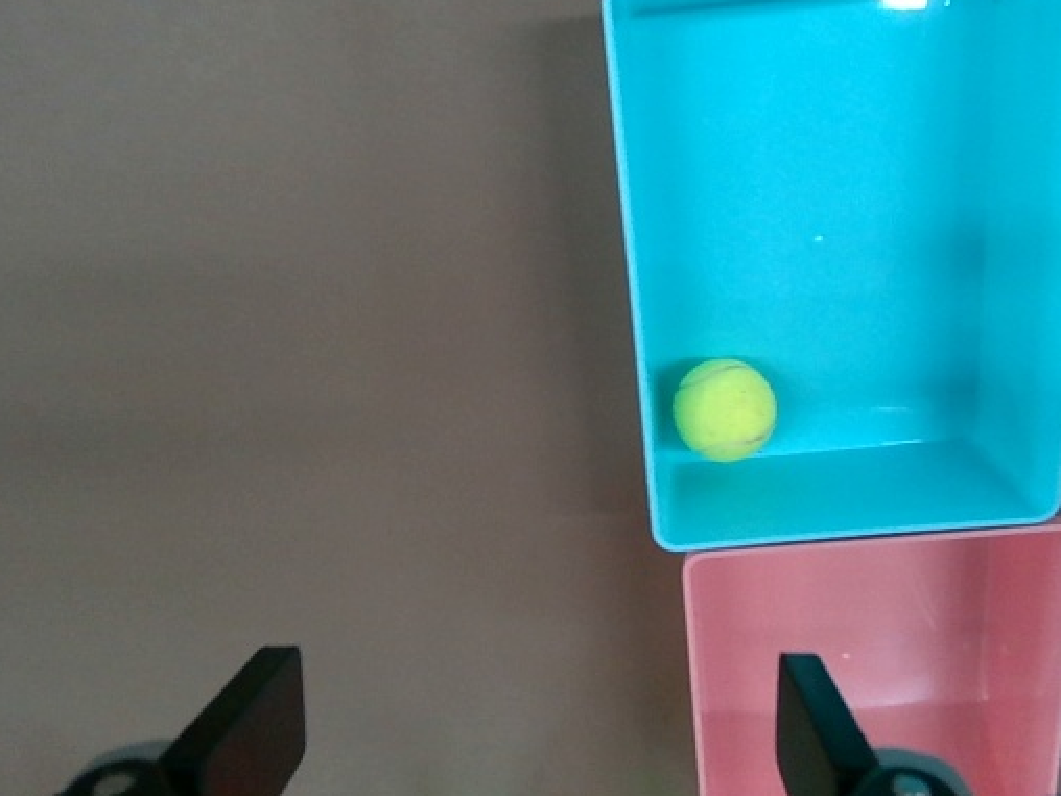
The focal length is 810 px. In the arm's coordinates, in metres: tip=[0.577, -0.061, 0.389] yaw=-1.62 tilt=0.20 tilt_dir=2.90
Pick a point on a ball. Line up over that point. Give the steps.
Ball: pixel (723, 412)
Going straight down, the gripper lands at: (600, 284)
Offset right in the picture ≈ 0.078 m
Offset up in the picture ≈ -0.069 m
Picture right, in the arm's axes = (cos(yaw), sin(yaw)) = (cos(-1.62), sin(-1.62)) = (-0.049, -0.999)
Picture up, in the arm's axes = (-sin(yaw), cos(yaw)) = (0.999, -0.049)
Move = offset right × picture right + offset up × picture up = 0.078 × (-0.049, -0.999) + (-0.069) × (0.999, -0.049) = (-0.073, -0.075) m
New position = tip + move = (0.577, -0.061) + (-0.073, -0.075) = (0.504, -0.136) m
Distance to move = √((-0.073)² + (-0.075)²) = 0.105 m
Lined up before moving (within 0.02 m)? 0.105 ≥ 0.02, so no
